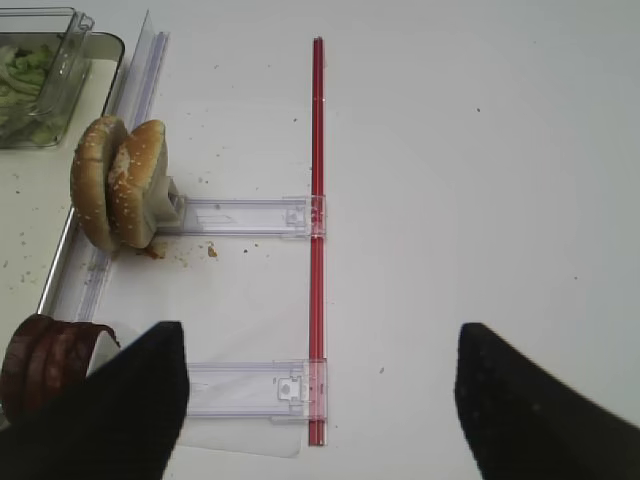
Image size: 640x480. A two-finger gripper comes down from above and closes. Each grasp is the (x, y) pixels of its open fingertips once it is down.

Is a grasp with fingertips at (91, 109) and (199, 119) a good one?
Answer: No

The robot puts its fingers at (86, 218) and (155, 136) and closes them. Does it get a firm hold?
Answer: No

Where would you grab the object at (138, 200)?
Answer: [[65, 173], [180, 176]]

